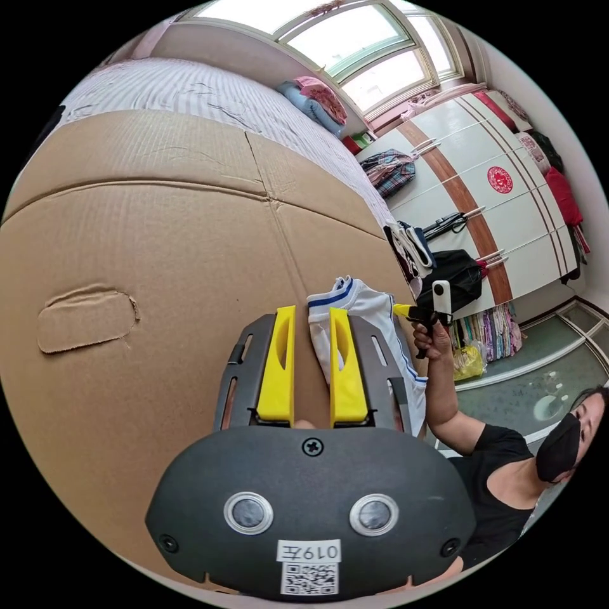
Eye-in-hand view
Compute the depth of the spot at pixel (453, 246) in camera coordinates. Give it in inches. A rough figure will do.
86 inches
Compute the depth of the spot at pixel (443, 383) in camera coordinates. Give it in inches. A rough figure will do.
23 inches
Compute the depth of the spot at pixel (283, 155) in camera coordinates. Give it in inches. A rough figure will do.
20 inches
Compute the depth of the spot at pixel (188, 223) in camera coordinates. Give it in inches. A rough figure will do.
9 inches
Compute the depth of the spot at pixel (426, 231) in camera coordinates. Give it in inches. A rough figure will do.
92 inches
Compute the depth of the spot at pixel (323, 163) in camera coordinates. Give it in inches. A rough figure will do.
35 inches
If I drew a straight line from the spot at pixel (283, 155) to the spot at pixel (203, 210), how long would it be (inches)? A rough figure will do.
19 inches
